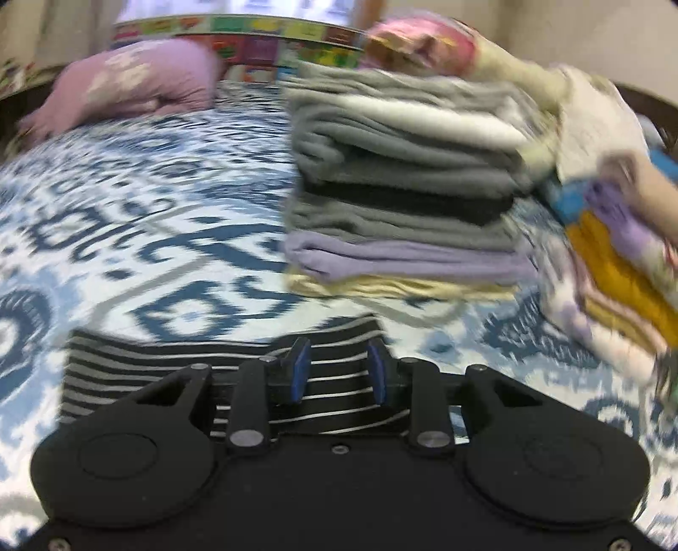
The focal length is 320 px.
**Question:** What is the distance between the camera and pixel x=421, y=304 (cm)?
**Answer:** 29.8 cm.

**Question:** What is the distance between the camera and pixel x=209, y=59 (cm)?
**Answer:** 94.3 cm.

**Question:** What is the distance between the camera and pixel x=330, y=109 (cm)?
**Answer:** 21.7 cm.

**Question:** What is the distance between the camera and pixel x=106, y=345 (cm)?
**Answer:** 16.9 cm.

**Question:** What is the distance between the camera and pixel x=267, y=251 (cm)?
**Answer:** 31.6 cm.

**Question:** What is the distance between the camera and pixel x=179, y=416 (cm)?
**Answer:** 6.2 cm.

